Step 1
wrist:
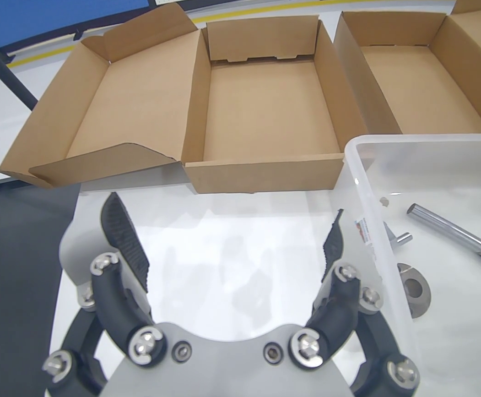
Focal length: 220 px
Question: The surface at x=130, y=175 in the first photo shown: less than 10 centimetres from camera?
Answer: No.

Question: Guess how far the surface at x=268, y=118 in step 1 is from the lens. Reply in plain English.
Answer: Relative to the camera, the surface at x=268, y=118 in step 1 sits at a depth of 36.7 centimetres.

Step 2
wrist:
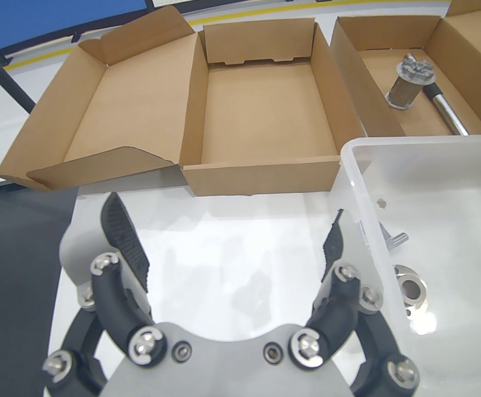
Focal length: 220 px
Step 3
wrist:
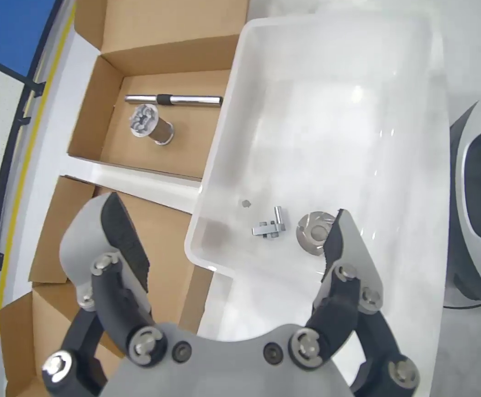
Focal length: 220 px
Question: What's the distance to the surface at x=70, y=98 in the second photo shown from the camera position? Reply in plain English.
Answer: The distance between the lens and the surface at x=70, y=98 in the second photo shown is 32.8 centimetres.

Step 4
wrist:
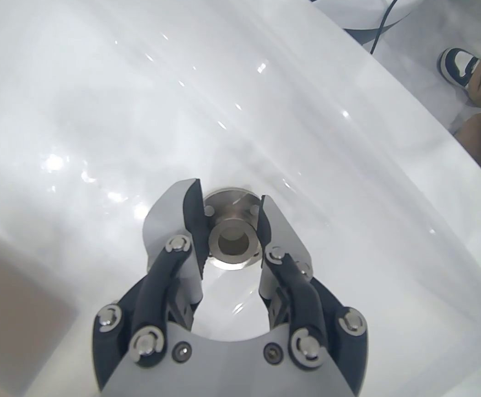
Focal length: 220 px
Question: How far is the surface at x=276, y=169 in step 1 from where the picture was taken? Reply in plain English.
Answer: Along the camera's viewing axis, the surface at x=276, y=169 in step 1 is 25.2 centimetres out.

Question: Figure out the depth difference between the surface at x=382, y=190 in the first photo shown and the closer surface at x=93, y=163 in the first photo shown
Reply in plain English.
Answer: The depth gap between the surface at x=93, y=163 in the first photo shown and the farther surface at x=382, y=190 in the first photo shown is 6.6 centimetres.

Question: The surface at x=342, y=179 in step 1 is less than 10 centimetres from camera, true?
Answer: No.

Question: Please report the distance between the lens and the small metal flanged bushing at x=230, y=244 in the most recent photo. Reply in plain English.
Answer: From where the picture was taken, the small metal flanged bushing at x=230, y=244 in the most recent photo is about 13.6 centimetres away.

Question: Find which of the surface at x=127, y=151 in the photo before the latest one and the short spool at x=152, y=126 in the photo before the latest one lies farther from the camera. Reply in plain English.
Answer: Depth comparison of the surface at x=127, y=151 in the photo before the latest one and the short spool at x=152, y=126 in the photo before the latest one: the farther is the surface at x=127, y=151 in the photo before the latest one.

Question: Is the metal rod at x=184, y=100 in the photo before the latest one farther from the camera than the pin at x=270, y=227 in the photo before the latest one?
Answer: Yes.

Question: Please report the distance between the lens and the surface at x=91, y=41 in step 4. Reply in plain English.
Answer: Measured from the camera, the surface at x=91, y=41 in step 4 is 11.2 centimetres away.

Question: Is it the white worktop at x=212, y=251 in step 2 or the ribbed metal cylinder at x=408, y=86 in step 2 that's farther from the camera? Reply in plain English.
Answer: Between the white worktop at x=212, y=251 in step 2 and the ribbed metal cylinder at x=408, y=86 in step 2, the greater distance from the camera belongs to the ribbed metal cylinder.

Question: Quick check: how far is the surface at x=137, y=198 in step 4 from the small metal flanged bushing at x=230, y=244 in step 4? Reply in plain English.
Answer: The 3D distance between the surface at x=137, y=198 in step 4 and the small metal flanged bushing at x=230, y=244 in step 4 comes to 6.9 centimetres.

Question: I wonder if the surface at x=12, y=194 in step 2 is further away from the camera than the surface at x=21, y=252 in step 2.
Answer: Yes.

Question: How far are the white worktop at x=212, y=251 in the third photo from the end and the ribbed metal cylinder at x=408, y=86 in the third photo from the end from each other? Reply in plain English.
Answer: Straight-line distance, the white worktop at x=212, y=251 in the third photo from the end to the ribbed metal cylinder at x=408, y=86 in the third photo from the end: 37.8 centimetres.

